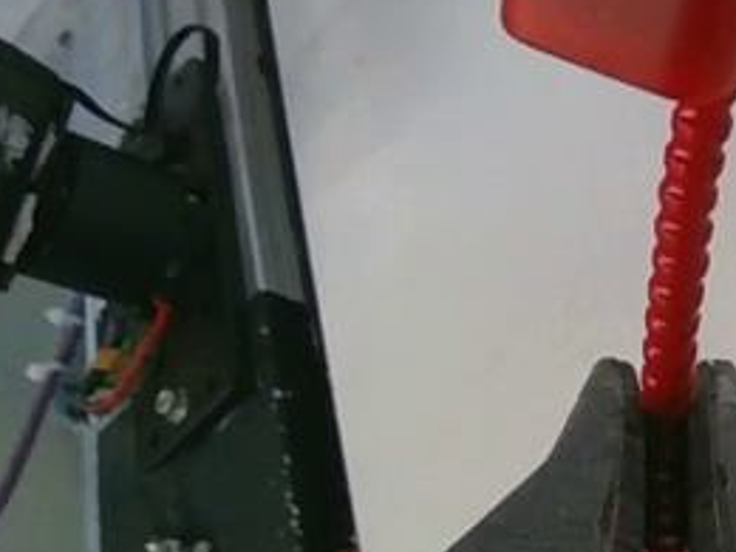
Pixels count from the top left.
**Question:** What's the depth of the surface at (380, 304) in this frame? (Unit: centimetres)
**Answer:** 45.1

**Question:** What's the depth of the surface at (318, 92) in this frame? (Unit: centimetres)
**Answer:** 53.5

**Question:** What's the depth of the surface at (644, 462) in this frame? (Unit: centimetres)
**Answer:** 10.3

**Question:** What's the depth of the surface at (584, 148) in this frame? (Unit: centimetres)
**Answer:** 39.0

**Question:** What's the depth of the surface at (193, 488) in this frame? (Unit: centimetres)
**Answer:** 50.4

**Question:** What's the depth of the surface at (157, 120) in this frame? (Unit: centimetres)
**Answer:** 61.1

